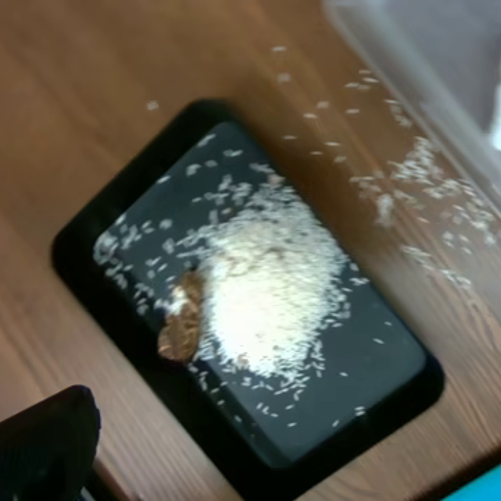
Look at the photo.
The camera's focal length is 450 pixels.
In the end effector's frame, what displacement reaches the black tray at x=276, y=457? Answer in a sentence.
Travel 1.3 inches to the left, 9.9 inches down and 7.7 inches forward.
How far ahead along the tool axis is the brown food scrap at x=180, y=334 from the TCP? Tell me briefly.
The brown food scrap at x=180, y=334: 8.6 inches.
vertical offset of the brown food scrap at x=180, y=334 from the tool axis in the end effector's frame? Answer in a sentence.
The TCP, moving up or down in the gripper's frame to center on the brown food scrap at x=180, y=334, needs to go 5.5 inches down.
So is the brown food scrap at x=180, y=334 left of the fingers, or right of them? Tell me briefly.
Should be left.
